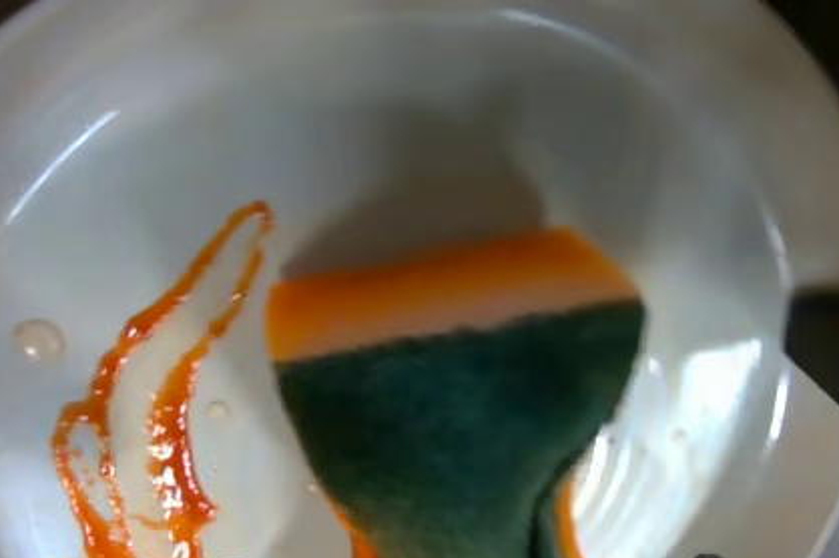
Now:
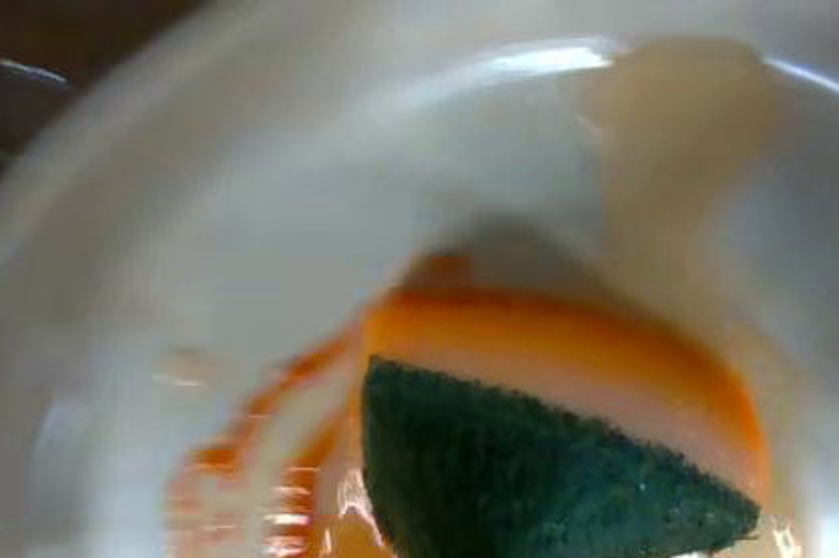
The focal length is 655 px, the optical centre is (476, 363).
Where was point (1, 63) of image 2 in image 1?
out of view
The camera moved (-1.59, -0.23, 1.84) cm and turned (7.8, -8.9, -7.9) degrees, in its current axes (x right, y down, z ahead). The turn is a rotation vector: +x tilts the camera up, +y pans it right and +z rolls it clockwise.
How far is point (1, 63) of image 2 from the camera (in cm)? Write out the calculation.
Match in image 1: out of view, so can't triangulate
Depth by eye ≈ 7.5 cm
